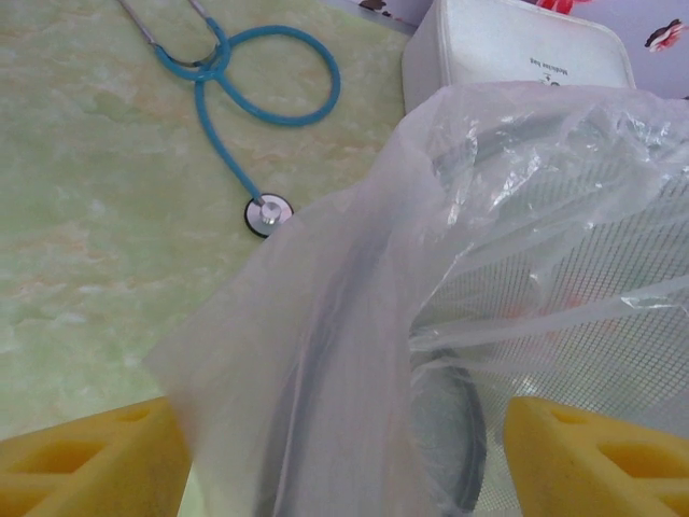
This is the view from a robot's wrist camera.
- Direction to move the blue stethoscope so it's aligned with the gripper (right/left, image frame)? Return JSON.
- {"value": "right"}
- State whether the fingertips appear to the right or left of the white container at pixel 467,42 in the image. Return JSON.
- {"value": "left"}
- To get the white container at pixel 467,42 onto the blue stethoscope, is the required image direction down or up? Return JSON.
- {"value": "down"}
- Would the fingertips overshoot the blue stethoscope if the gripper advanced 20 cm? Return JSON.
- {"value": false}
